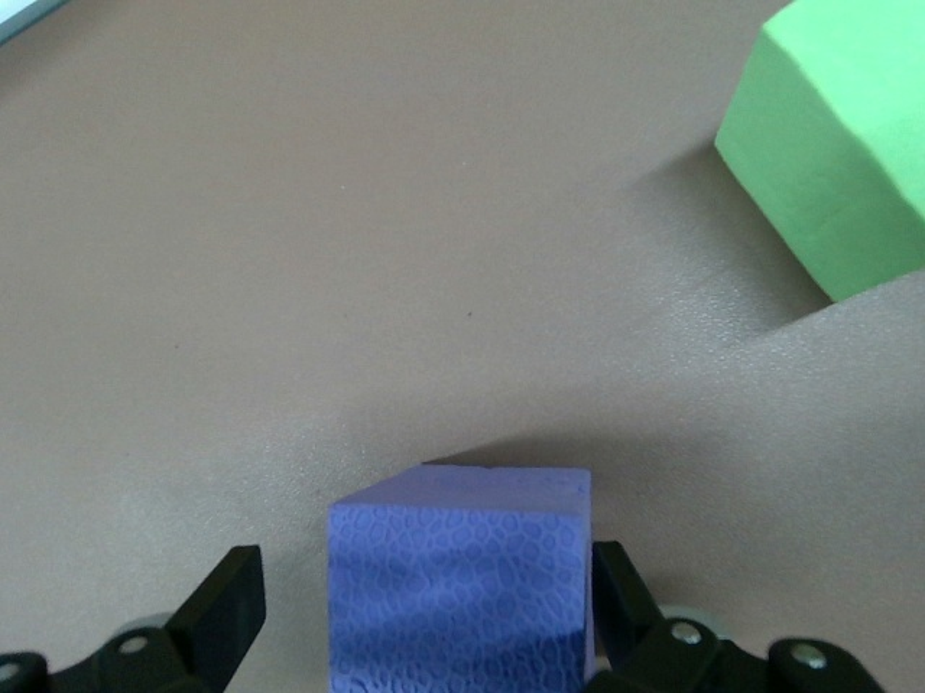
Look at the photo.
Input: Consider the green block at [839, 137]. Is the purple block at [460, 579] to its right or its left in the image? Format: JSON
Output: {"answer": "left"}
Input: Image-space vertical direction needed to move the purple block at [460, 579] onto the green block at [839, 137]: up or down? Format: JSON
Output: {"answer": "up"}
